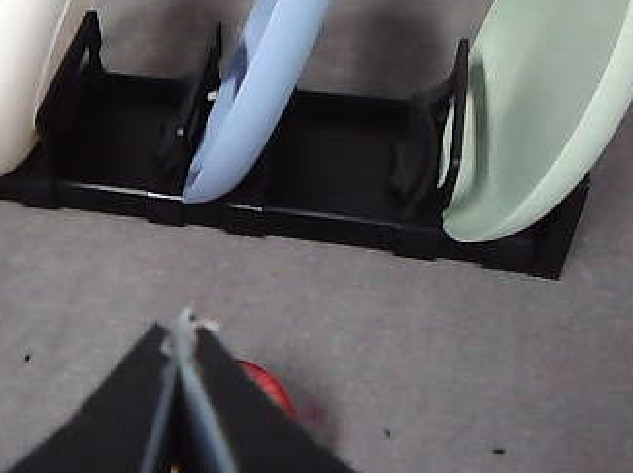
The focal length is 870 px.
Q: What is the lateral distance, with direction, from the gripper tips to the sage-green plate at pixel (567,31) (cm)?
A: right by 21 cm
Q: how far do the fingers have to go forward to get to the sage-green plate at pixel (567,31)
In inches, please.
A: approximately 14 in
